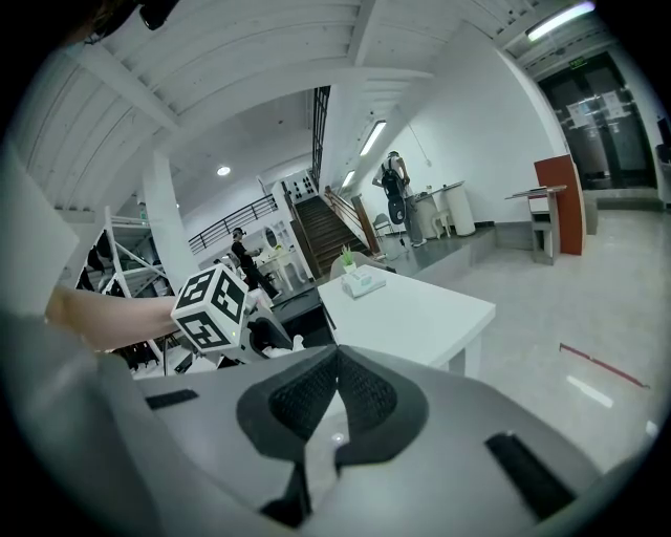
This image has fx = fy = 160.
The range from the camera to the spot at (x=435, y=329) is 21.7 cm.
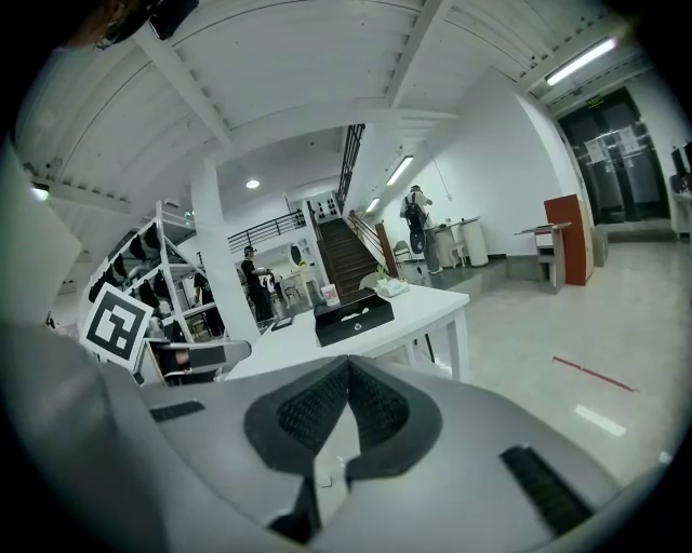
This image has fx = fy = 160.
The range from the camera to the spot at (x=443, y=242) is 282.7 cm.
